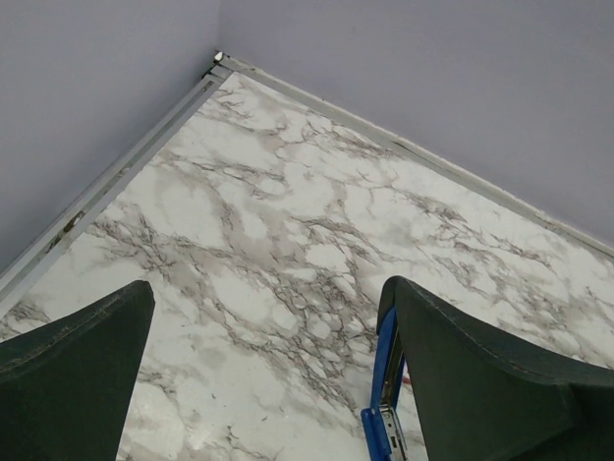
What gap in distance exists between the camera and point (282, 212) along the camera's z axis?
0.566 metres

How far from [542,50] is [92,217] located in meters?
0.600

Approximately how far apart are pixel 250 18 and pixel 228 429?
59.1cm

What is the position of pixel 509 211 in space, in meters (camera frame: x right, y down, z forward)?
(0.326, -0.030, 0.694)

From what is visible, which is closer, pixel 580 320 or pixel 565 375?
pixel 565 375

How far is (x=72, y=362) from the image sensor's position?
91 millimetres

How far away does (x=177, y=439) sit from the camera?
1.272 ft

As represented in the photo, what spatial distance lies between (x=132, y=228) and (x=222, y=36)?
0.397 metres

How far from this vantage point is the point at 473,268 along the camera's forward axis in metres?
0.605

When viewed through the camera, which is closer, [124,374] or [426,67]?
[124,374]

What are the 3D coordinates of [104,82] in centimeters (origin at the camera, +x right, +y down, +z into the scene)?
(-23.4, -17.1, 48.4)

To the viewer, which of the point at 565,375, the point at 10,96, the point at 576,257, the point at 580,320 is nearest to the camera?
the point at 565,375

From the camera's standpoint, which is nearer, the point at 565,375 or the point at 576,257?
the point at 565,375

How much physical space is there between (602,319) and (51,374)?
28.61 inches

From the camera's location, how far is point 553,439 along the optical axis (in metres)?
0.062

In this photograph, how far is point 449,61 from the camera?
0.610m

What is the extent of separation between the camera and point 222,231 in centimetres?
52.5

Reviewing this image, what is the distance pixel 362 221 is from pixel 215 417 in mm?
318

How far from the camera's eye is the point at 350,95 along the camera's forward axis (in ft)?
2.316

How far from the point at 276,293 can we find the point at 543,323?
37.3 cm

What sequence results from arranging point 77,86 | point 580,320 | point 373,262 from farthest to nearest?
1. point 580,320
2. point 373,262
3. point 77,86

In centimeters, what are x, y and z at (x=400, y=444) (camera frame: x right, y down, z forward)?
(9.2, 21.1, 41.7)

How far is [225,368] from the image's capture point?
43.6 cm
